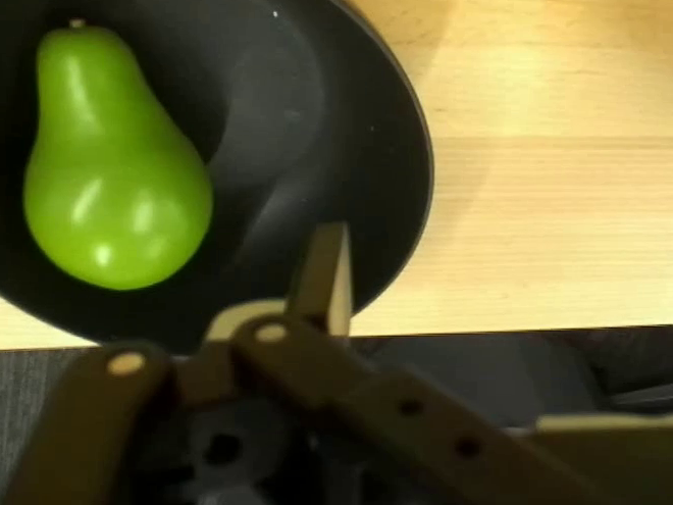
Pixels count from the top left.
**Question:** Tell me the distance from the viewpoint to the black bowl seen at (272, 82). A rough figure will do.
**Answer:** The camera is 29 cm from the black bowl seen at (272, 82).

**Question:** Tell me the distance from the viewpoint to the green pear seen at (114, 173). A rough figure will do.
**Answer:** The camera is 26 cm from the green pear seen at (114, 173).

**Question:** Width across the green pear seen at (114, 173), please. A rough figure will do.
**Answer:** Close to 6 cm.

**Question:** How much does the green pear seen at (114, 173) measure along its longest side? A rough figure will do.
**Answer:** Roughly 9 cm.

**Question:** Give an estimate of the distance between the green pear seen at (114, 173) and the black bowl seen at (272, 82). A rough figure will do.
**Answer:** Estimated: 7 cm.

